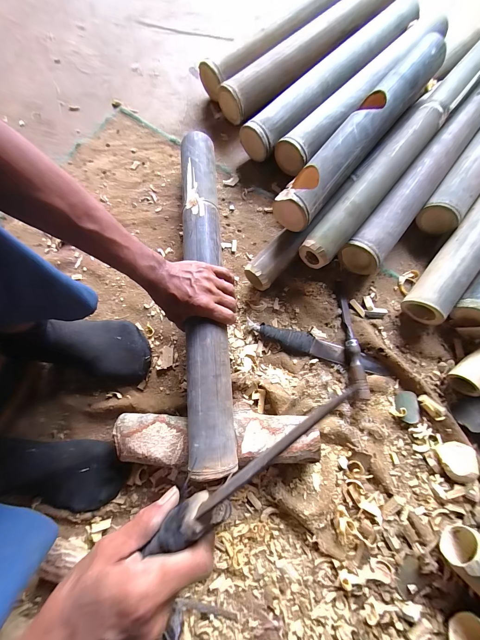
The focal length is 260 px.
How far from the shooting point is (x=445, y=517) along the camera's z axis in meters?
0.423

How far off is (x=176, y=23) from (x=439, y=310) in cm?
95.0

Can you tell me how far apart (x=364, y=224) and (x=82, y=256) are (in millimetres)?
568

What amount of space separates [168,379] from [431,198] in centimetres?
62.4

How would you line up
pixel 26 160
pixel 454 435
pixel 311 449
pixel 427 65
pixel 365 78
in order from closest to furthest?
1. pixel 26 160
2. pixel 311 449
3. pixel 454 435
4. pixel 427 65
5. pixel 365 78

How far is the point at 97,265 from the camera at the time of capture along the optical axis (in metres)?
0.533

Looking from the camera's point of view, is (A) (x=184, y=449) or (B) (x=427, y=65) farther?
(B) (x=427, y=65)

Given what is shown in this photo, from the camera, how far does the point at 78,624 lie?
0.184 m

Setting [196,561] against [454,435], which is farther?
[454,435]

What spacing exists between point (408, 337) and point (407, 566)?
372 mm

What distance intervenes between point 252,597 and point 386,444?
0.328m

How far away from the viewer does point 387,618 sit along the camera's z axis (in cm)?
39.2

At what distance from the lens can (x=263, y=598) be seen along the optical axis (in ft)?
1.328

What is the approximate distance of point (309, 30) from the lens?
588 mm

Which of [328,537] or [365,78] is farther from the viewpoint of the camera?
[365,78]

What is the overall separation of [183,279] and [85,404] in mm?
296

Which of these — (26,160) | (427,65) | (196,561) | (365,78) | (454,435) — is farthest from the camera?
(365,78)

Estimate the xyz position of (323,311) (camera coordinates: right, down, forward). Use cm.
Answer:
(16.5, -1.7, 51.1)

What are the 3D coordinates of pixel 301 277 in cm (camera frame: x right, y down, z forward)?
(12.7, -8.8, 53.1)

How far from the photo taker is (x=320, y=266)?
0.482 meters

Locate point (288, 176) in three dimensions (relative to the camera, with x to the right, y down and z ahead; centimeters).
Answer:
(10.7, -31.8, 57.0)

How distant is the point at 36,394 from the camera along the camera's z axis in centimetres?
47.8

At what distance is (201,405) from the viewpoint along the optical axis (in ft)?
1.223
